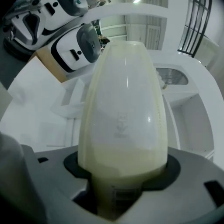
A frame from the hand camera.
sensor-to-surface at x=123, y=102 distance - 7.1 centimetres
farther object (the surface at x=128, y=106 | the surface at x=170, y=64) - the surface at x=170, y=64
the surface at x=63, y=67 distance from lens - 75.0 centimetres
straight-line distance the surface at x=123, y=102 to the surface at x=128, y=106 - 0.7 centimetres
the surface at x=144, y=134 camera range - 5.9 centimetres
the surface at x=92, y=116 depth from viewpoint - 7.3 centimetres
